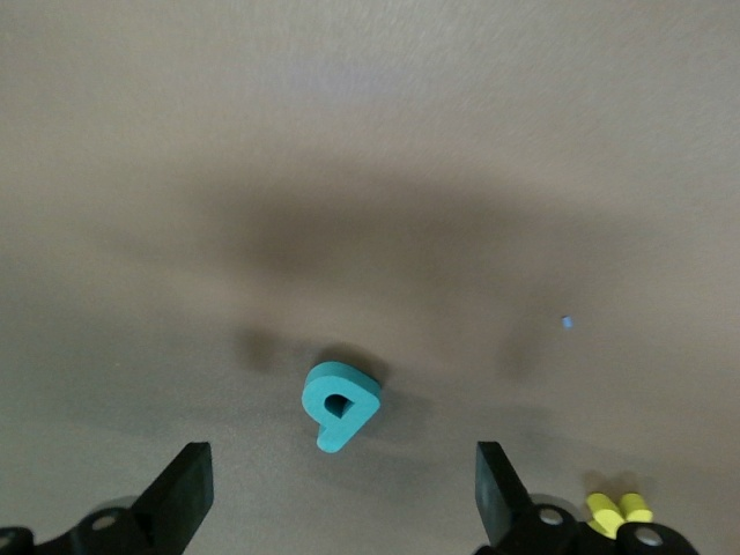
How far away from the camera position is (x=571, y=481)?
0.18 m

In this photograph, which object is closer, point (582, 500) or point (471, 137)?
point (471, 137)

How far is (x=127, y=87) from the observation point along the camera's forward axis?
124mm

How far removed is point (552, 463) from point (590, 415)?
2.5 cm

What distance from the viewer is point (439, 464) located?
0.571 feet

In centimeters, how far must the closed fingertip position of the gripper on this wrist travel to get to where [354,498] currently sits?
3.2

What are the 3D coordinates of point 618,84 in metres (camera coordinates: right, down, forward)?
(0.067, -0.054, 0.121)

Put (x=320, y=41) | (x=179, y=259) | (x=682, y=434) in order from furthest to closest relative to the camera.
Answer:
1. (x=682, y=434)
2. (x=179, y=259)
3. (x=320, y=41)

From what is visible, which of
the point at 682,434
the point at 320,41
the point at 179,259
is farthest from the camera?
the point at 682,434

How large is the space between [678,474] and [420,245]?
0.14 meters

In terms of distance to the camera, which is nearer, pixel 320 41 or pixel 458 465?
pixel 320 41

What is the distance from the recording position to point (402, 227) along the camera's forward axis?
138mm

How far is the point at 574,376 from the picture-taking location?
0.515ft

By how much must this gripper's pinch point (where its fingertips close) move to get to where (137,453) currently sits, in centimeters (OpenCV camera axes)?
(-8.3, 0.5, 1.1)

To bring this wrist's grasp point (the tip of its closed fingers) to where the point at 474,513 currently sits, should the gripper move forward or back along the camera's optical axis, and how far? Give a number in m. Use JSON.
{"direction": "forward", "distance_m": 0.019}

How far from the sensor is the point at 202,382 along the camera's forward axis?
161 mm

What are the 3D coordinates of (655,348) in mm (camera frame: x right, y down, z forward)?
(96, 23, 152)

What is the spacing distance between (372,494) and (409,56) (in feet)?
0.52

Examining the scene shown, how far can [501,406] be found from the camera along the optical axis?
0.16m

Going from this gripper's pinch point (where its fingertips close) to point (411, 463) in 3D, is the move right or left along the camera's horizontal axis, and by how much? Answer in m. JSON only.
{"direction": "right", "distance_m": 0.025}

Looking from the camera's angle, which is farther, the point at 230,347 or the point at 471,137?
the point at 230,347

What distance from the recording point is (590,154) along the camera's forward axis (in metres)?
0.13

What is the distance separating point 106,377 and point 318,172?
109 mm

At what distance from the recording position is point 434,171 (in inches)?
5.16

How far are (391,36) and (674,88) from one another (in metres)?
0.08

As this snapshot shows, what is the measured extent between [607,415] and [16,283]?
21.0 centimetres

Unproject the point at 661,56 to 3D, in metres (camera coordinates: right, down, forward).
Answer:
(0.077, -0.060, 0.118)
